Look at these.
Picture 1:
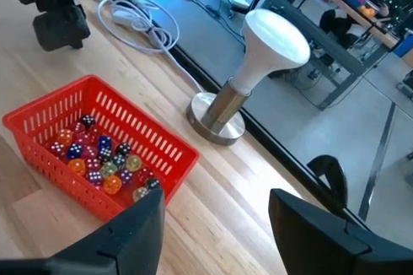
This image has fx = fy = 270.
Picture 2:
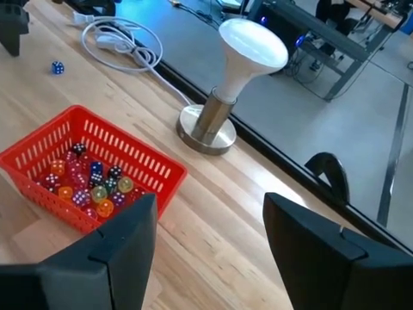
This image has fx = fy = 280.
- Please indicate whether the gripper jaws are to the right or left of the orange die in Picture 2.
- Right
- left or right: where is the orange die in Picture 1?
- Left
